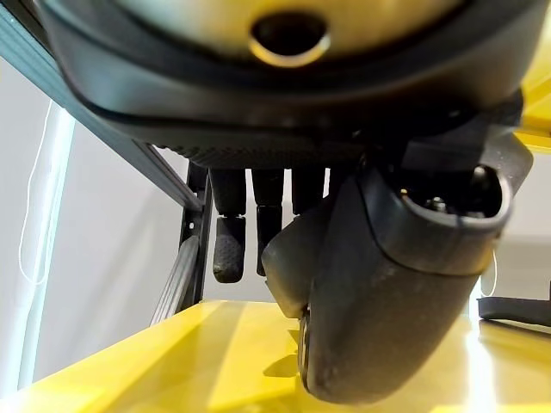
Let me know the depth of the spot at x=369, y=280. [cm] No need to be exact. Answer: 6 cm
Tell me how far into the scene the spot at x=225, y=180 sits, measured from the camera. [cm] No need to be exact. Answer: 14 cm
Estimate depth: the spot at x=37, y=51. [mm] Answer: 152 mm
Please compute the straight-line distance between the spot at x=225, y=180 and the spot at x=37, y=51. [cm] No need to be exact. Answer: 14 cm
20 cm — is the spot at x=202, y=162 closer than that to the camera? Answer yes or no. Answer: Yes
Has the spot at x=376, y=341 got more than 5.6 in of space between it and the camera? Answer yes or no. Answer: No
